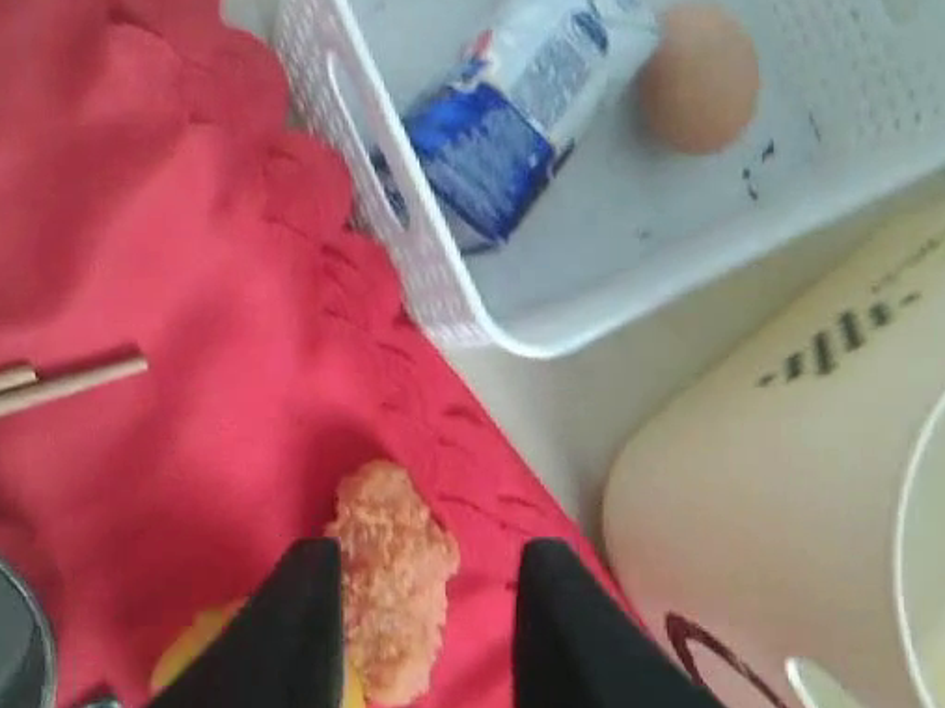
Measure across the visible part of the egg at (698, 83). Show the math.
Real size ≈ 5.4 cm
Endpoints: (698, 2), (698, 153)
Size in pixels = 153 − 2 = 151 px
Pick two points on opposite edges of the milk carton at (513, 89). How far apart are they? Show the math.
Real size ≈ 4.3 cm
Endpoints: (471, 50), (574, 145)
Size in pixels = √((574 − 471)² + (145 − 50)²) = 140 px
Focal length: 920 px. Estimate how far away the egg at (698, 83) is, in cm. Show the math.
Depth = focal length × real size ÷ size in pixels = 920 × 5.4 ÷ 151 = 32.9 cm
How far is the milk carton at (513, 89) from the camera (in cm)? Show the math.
Depth = focal length × real size ÷ size in pixels = 920 × 4.3 ÷ 140 = 28.3 cm
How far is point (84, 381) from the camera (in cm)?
27.4
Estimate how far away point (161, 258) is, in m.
0.283
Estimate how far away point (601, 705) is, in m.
0.079
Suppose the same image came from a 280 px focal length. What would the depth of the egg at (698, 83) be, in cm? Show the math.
Depth = focal length × real size ÷ size in pixels = 280 × 5.4 ÷ 151 = 10.0 cm
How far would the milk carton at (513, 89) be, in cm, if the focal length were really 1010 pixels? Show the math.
Depth = focal length × real size ÷ size in pixels = 1010 × 4.3 ÷ 140 = 31.0 cm
